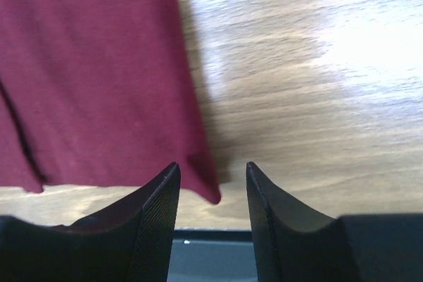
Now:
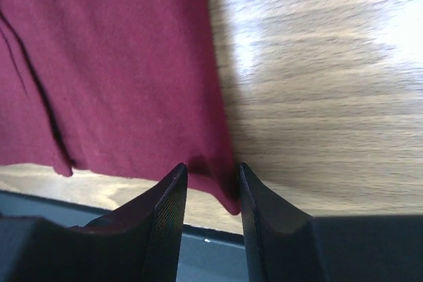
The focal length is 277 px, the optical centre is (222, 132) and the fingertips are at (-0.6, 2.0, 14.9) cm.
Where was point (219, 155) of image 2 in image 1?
[198, 151]
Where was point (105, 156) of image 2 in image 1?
[82, 165]
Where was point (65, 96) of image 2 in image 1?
[37, 108]
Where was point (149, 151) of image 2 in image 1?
[127, 155]
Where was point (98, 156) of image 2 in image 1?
[73, 166]
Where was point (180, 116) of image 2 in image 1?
[158, 117]
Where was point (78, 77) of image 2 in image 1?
[53, 88]
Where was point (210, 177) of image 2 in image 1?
[190, 174]
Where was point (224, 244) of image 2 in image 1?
[204, 242]
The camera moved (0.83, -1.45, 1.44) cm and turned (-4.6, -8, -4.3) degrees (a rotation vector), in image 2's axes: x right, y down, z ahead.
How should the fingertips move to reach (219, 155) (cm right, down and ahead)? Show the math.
Match in image 1: (198, 151)
Lens distortion: small
With the camera's turn undone = (198, 151) rotated by (4.6, 8, 4.3) degrees = (236, 128)
Parallax in y = 128 - 155 = -27 px
Pixels from centre = 128 - 132 = -4 px
Depth = (focal length * move down - pixels from centre * move ahead) / parallax = (277 * (-1.45) - (-4) * 1.44) / (-27) = (-401.65 - (-5.76)) / (-27) = -395.89 / (-27) = 14.7 cm
Right of the camera = (x - centre x) * depth / focal length = (219 - 222) * 14.7 / 277 = -0.2 cm
Down from the camera = (y - centre y) * depth / focal length = (155 - 132) * 14.7 / 277 = 1.2 cm
From the fingertips = (right, down, depth) - fingertips = (-0.2, 1.2, 14.7) - (-0.6, 2.0, 14.9) = (0.4, -0.8, -0.2) cm
Between the fingers? yes
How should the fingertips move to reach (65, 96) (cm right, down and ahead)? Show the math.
Match in image 1: (37, 108)
Lens distortion: small
With the camera's turn undone = (37, 108) rotated by (4.6, 8, 4.3) degrees = (90, 77)
Parallax in x = 90 - 65 = 25 px
Pixels from centre = 90 - 222 = -132 px
Depth = (focal length * move right - pixels from centre * move ahead) / parallax = (277 * 0.83 - (-132) * 1.44) / 25 = (229.91 - (-190.08)) / 25 = 419.99 / 25 = 16.8 cm
Right of the camera ~ -9.7 cm
Down from the camera ~ -2.2 cm
From the fingertips = (right, down, depth) - fingertips = (-9.7, -2.2, 16.8) - (-0.6, 2.0, 14.9) = (-9.1, -4.2, 1.9) cm
Between the fingers? no
